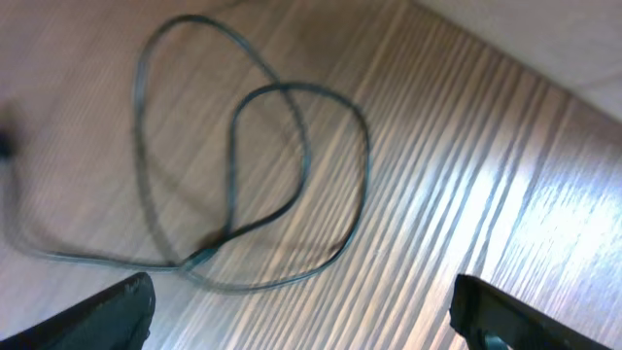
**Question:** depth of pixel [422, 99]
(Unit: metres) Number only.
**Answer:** 0.223

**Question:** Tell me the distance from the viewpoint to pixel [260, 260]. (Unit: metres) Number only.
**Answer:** 0.210

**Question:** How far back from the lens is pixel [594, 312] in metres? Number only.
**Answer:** 0.231

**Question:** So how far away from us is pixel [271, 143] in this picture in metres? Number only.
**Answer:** 0.213

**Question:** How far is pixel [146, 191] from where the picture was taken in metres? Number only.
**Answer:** 0.204

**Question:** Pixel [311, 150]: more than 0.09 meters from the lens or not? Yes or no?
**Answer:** Yes

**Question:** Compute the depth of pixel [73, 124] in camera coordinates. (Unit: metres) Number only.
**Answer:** 0.202

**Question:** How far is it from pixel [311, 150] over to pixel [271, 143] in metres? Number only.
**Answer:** 0.027

